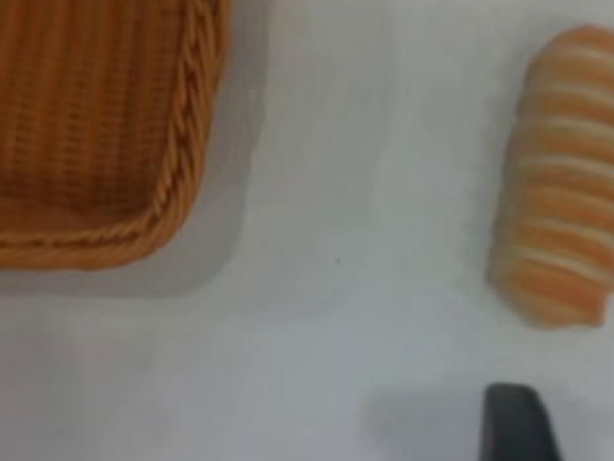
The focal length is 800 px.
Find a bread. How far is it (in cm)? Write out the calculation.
Pixel: (577, 212)
Endpoints: (547, 327), (599, 28)
Apparent size = sqrt((599 - 547)^2 + (327 - 28)^2) = 303 px
Real size ≈ 14.4 cm
Distance = focal length * real size / apparent size = 800 * 14.4 / 303 = 38.0 cm
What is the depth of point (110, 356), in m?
0.372
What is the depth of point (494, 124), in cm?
40.2
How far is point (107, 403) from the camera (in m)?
0.368
